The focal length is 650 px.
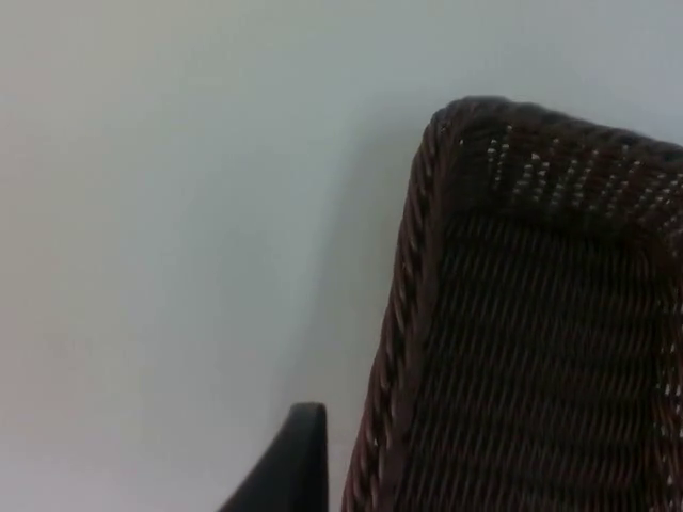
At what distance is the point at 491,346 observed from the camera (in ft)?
1.155

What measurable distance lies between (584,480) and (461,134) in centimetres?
18.8

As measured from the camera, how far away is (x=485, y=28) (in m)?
0.425

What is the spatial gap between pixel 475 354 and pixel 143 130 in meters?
0.218

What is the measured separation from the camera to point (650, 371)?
361mm

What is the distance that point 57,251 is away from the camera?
0.334 metres

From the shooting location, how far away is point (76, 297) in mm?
328

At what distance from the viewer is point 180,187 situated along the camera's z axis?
35.6cm

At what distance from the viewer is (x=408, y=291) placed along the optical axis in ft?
0.966

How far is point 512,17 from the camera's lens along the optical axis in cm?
43.1

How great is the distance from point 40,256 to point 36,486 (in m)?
0.111

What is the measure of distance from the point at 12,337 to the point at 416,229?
0.657 ft

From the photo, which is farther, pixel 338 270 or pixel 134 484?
pixel 338 270

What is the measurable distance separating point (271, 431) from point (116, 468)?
0.073 m

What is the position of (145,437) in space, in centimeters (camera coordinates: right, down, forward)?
(-9.5, 8.1, 31.4)

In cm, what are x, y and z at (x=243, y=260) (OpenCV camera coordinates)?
(-5.4, -0.4, 34.9)

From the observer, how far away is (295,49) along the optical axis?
0.396 meters

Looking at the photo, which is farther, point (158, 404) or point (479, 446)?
point (158, 404)

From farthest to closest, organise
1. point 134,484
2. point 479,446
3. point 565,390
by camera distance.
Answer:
point 565,390 → point 134,484 → point 479,446

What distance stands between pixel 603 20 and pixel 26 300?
396mm

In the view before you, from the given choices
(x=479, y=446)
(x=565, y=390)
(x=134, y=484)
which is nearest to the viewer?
(x=479, y=446)

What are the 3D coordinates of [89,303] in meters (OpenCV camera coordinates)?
(-0.128, 0.018, 0.328)

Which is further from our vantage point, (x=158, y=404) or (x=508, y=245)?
(x=508, y=245)
